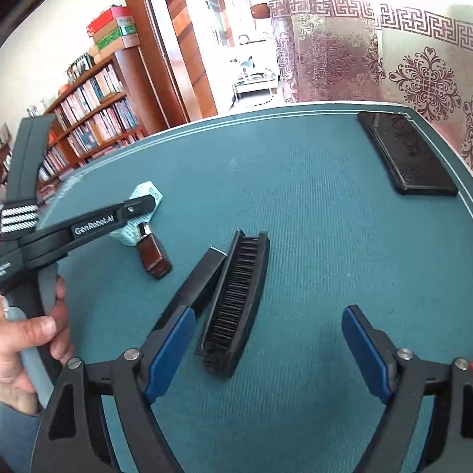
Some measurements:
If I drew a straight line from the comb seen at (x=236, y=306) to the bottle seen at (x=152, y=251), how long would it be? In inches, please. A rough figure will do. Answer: around 3 inches
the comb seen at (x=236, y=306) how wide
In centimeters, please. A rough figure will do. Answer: around 3 centimeters
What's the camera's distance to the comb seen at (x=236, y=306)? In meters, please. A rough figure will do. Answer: around 0.14 meters
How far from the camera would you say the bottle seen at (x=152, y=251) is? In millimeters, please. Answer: around 165 millimeters
